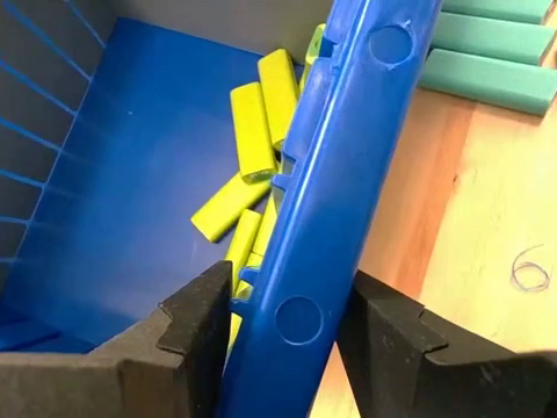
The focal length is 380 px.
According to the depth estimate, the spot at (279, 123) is 24.4cm from the camera.
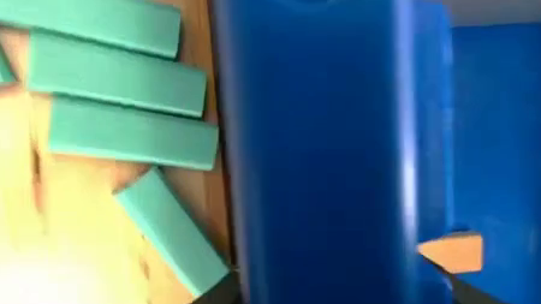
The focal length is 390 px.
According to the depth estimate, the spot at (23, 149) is 17.2cm from the camera.
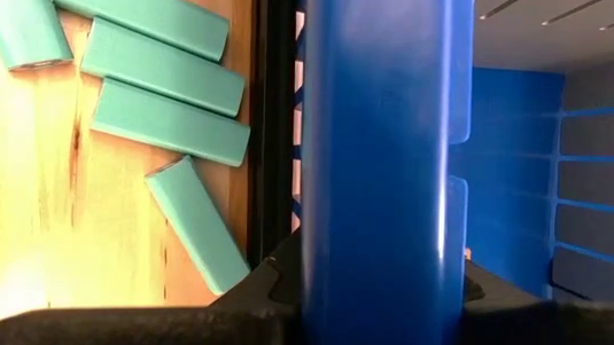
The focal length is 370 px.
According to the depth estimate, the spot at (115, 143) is 17.9cm from the camera.
